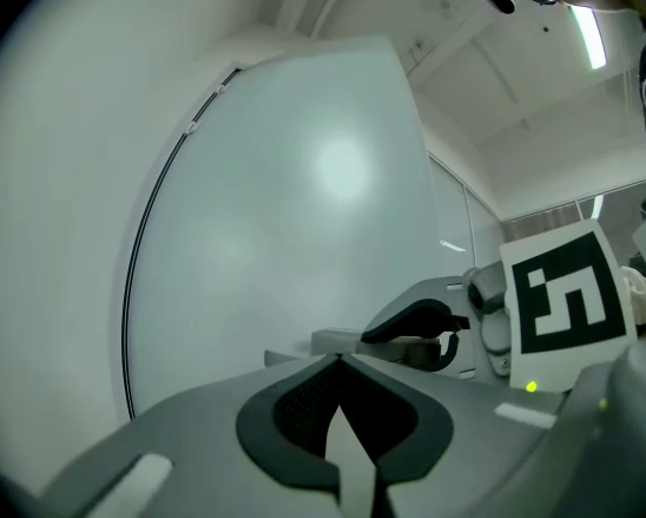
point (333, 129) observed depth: 87.6 cm
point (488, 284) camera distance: 8.1 cm
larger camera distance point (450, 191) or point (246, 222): point (450, 191)
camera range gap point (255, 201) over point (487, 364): 59.2 cm
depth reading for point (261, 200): 66.7 cm
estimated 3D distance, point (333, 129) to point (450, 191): 109.7 cm
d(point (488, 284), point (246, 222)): 68.7 cm
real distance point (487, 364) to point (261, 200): 74.5 cm
